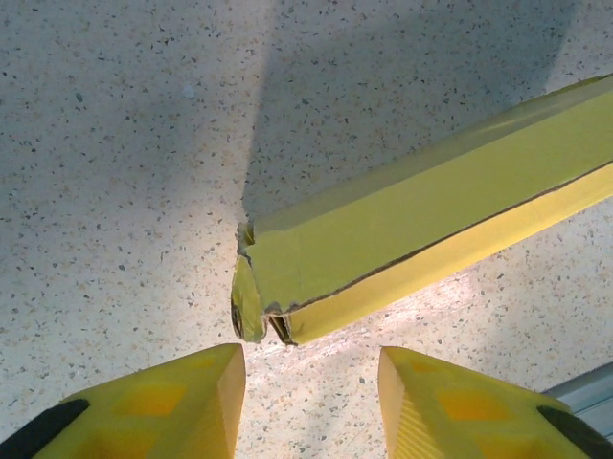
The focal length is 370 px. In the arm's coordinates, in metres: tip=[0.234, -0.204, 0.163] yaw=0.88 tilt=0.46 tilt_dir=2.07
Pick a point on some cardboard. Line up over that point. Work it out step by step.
Cardboard: at (482, 205)
Going straight down, the gripper lands at: (270, 270)
Offset right in the picture ≈ 0.060 m
Offset up in the picture ≈ 0.040 m
Picture right, in the arm's axes = (cos(yaw), sin(yaw)) = (cos(0.88), sin(0.88)) = (0.637, 0.771)
Picture up, in the arm's axes = (-sin(yaw), cos(yaw)) = (-0.771, 0.637)
Move = offset right × picture right + offset up × picture up = 0.060 × (0.637, 0.771) + 0.040 × (-0.771, 0.637) = (0.007, 0.072) m
Goal = tip + move = (0.234, -0.204) + (0.007, 0.072) = (0.241, -0.132) m
Distance to move = √(0.007² + 0.072²) = 0.072 m
Already lined up (within 0.02 m)? 0.072 ≥ 0.02, so no
